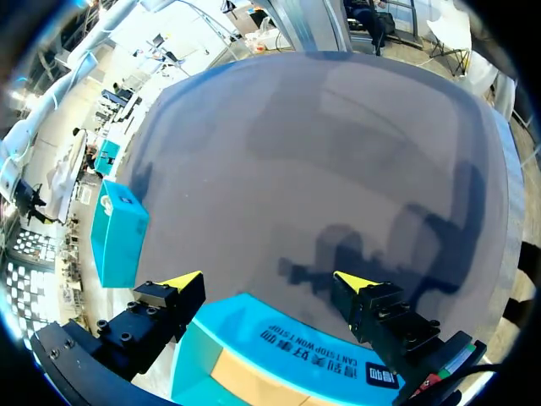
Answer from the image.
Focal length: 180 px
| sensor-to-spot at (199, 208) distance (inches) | 15.3 |
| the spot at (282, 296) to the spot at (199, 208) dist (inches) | 10.3 |
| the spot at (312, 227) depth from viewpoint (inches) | 10.9 |
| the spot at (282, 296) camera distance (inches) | 10.6 |
